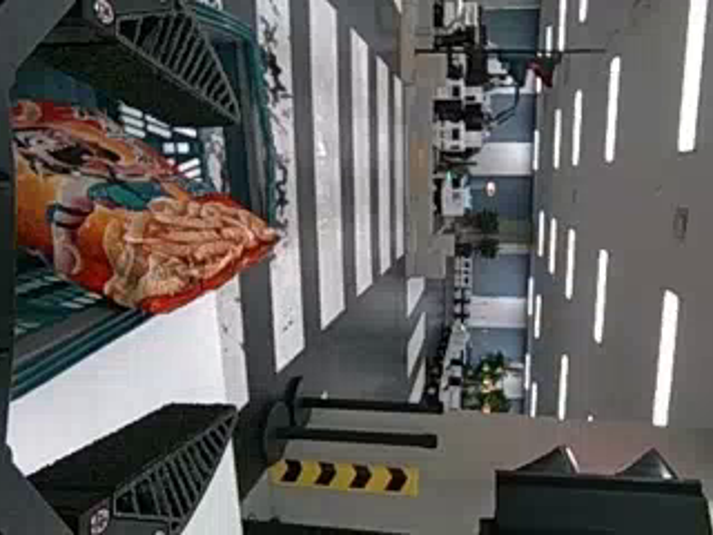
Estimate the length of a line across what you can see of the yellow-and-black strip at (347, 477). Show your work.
Actual size ~ 78.3 cm
Edges: (270, 472), (417, 482)
Size in pixels = sqrt((417 - 270)**2 + (482 - 472)**2) = 147 px
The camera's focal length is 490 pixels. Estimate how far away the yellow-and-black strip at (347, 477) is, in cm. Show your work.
Depth = focal length * actual size / size in pixels = 490 * 78.3 / 147 = 261.0 cm
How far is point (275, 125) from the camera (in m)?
2.532
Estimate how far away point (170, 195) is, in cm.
33.1
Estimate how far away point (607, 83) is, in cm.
638.0
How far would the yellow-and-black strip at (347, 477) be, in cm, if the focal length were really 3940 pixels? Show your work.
Depth = focal length * actual size / size in pixels = 3940 * 78.3 / 147 = 2098.7 cm
